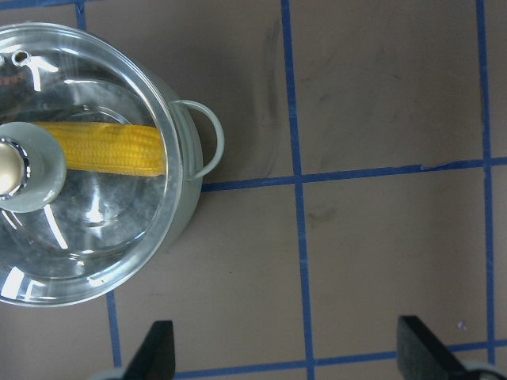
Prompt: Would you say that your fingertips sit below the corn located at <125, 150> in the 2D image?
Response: Yes.

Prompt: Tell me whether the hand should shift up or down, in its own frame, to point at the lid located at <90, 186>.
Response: It's up in the gripper's frame.

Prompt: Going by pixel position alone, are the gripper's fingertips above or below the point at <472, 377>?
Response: The gripper's fingertips appear above the point at <472, 377> in the picture.

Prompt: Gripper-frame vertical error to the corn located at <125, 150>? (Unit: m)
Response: Move the gripper 0.079 m up.

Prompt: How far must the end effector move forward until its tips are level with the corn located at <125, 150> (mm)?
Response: Still 195 mm.

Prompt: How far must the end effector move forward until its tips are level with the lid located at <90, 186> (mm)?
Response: Still 248 mm.

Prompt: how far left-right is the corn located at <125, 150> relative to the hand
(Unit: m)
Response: 0.135 m to the left, approximately.

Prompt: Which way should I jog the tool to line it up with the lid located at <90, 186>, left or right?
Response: I'd say left.

